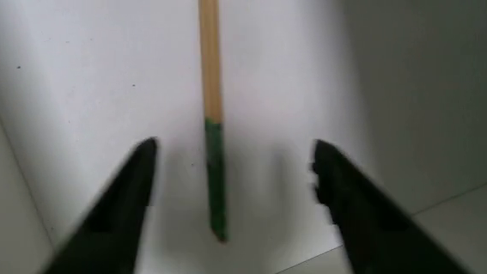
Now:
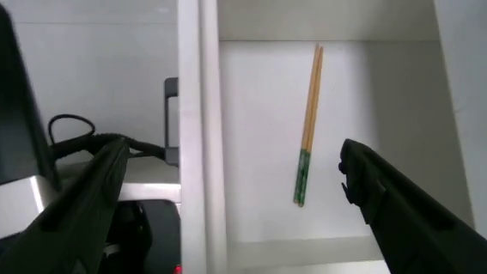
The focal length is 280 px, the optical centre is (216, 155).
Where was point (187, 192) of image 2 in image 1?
out of view
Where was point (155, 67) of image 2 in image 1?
out of view
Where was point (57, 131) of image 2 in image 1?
out of view
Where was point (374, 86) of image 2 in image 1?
out of view
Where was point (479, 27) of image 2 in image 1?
out of view
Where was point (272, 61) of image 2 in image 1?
out of view
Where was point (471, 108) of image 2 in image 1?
out of view
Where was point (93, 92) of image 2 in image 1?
out of view
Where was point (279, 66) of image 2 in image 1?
out of view
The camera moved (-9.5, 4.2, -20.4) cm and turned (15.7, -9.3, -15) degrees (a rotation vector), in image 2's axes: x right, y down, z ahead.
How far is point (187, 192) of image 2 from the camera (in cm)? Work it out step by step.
In image 1: out of view, so can't triangulate
Depth ≈ 20.5 cm
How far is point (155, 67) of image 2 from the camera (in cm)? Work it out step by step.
In image 1: out of view, so can't triangulate
Depth ≈ 75.3 cm
